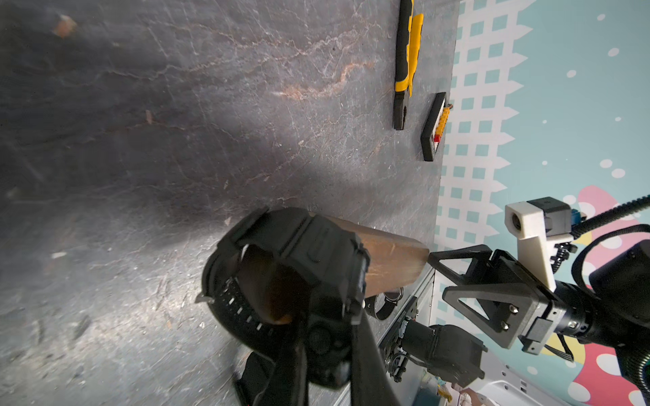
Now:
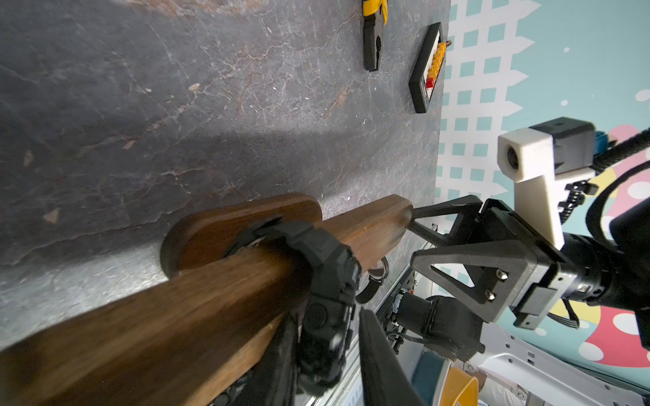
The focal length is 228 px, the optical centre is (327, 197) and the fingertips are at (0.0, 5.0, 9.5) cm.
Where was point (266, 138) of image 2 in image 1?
[331, 177]
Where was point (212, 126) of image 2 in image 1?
[305, 168]
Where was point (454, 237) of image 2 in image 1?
[470, 277]
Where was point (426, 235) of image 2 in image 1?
[448, 274]
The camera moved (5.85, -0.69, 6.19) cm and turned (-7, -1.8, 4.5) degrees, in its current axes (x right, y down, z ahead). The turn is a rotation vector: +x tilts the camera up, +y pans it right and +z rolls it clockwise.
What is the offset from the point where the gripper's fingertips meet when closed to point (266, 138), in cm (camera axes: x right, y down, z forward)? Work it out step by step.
Match in image 1: (331, 177)
Lens distortion: small
With the camera's turn undone = (331, 177) rotated by (7, 1.8, -4.5) degrees = (336, 148)
Parallax in x = 336 - 266 = 70 px
Pixels from centre = 336 - 327 = 9 px
Depth = (focal length × move right - pixels from centre × move ahead) / parallax = (228 × 5.85 - 9 × 6.19) / 70 = (1333.8 - 55.71) / 70 = 1278.09 / 70 = 18.3 cm
Right of the camera ≈ -4.9 cm
Down from the camera ≈ -4.4 cm
From the fingertips = (right, down, depth) - fingertips = (-4.9, -4.4, 18.3) - (0.0, 5.0, 9.5) = (-4.9, -9.4, 8.8) cm
Would the fingertips close on that exact spot? no
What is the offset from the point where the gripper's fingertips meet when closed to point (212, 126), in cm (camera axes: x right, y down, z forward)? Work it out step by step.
Match in image 1: (305, 168)
Lens distortion: small
With the camera's turn undone = (305, 168) rotated by (7, 1.8, -4.5) degrees = (308, 141)
Parallax in x = 308 - 212 = 96 px
Pixels from centre = 308 - 327 = -19 px
Depth = (focal length × move right - pixels from centre × move ahead) / parallax = (228 × 5.85 - (-19) × 6.19) / 96 = (1333.8 - (-117.61)) / 96 = 1451.41 / 96 = 15.1 cm
Right of the camera ≈ -7.7 cm
Down from the camera ≈ -4.4 cm
From the fingertips = (right, down, depth) - fingertips = (-7.7, -4.4, 15.1) - (0.0, 5.0, 9.5) = (-7.7, -9.4, 5.6) cm
Would the fingertips close on that exact spot? no
